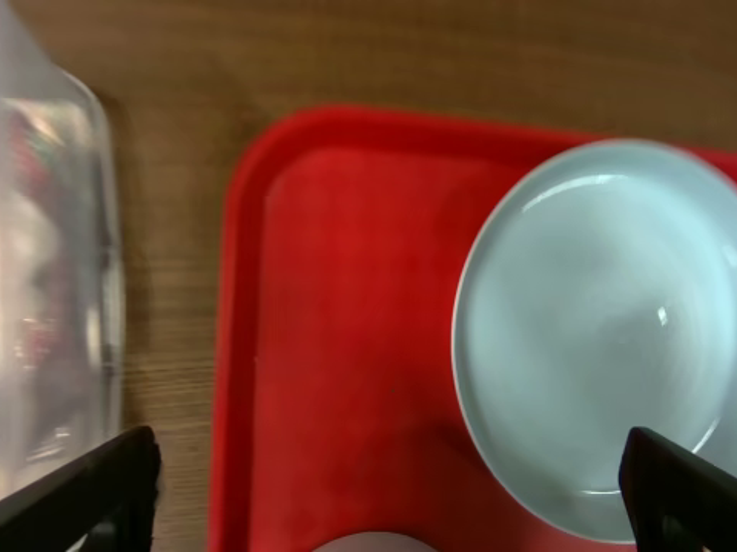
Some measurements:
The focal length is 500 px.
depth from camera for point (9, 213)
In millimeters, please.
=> 174
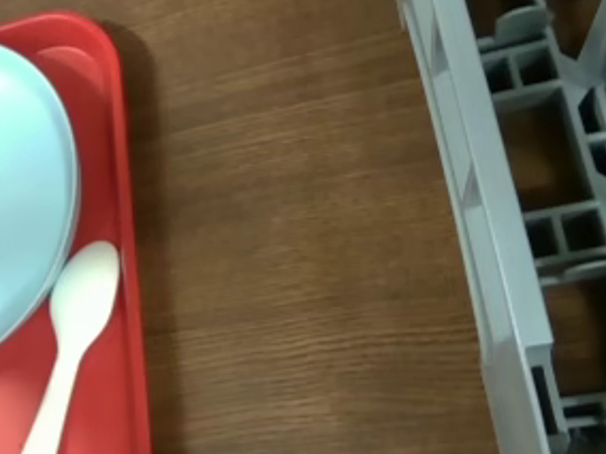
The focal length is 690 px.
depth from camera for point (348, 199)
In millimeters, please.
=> 314
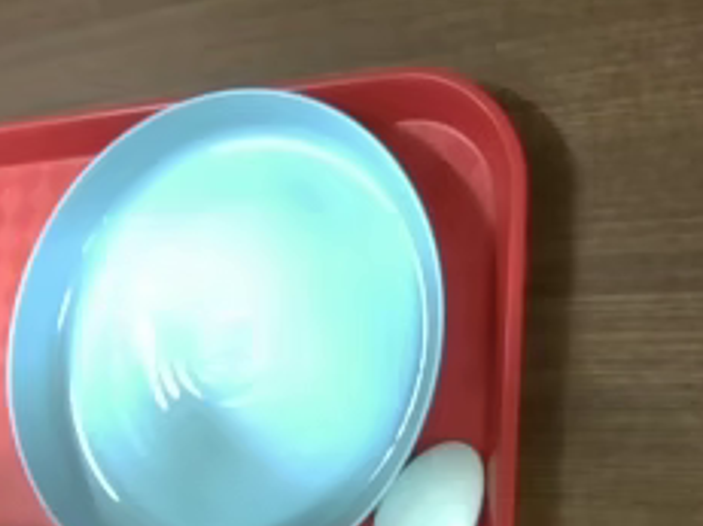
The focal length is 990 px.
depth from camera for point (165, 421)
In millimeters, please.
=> 377
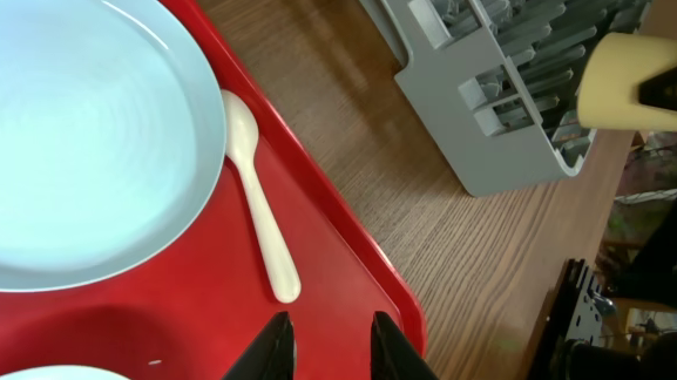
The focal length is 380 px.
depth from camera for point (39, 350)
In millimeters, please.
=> 194
